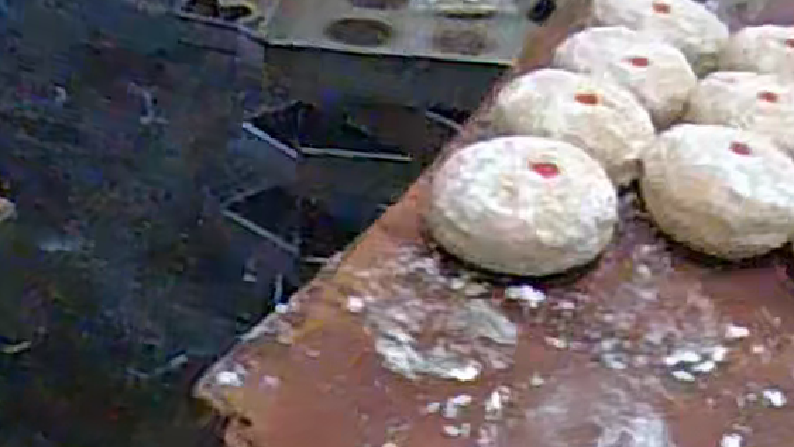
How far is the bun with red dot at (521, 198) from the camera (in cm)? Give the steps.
Edges: (424, 212), (619, 211)
True size ≈ 9.6 cm
Apparent size = sqrt((619 - 424)^2 + (212 - 211)^2) = 195 px
Focal length ≈ 1120 px
Depth = focal length * true size / apparent size = 1120 * 9.6 / 195 = 55.1 cm
